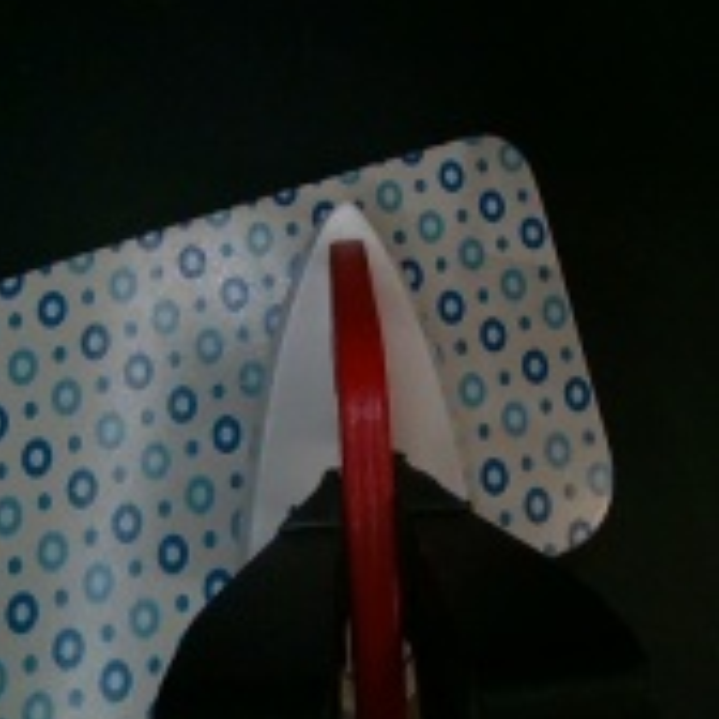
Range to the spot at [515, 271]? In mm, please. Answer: 240
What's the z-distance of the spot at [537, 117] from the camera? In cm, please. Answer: 26.3
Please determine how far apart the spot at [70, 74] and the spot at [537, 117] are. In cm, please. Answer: 17.5
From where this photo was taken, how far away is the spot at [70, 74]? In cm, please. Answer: 24.5
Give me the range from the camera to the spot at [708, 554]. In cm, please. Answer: 24.2
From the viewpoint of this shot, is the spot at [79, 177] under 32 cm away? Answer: yes
